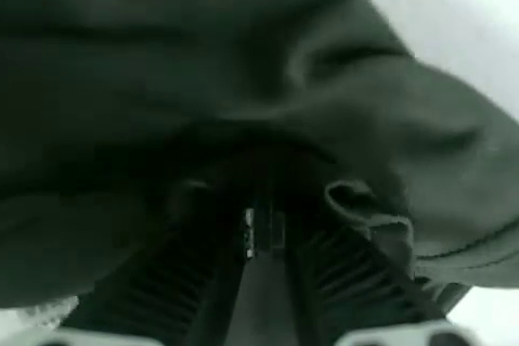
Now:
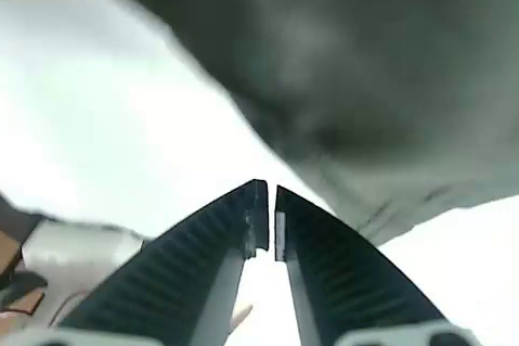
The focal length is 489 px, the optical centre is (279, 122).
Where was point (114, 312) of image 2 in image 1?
on the gripper
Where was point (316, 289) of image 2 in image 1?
on the gripper
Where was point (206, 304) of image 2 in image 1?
on the gripper
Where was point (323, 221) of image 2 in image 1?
on the gripper
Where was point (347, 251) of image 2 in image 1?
on the gripper
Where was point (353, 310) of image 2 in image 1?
on the gripper
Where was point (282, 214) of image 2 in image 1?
on the gripper
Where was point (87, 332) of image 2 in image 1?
on the gripper
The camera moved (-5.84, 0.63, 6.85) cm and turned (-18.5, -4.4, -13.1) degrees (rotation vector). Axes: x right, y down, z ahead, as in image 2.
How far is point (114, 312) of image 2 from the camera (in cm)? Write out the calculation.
Match in image 1: it moves with the camera, so can't triangulate
Depth ≈ 8.4 cm
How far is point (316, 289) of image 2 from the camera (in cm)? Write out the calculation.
Match in image 1: it moves with the camera, so can't triangulate
Depth ≈ 9.1 cm
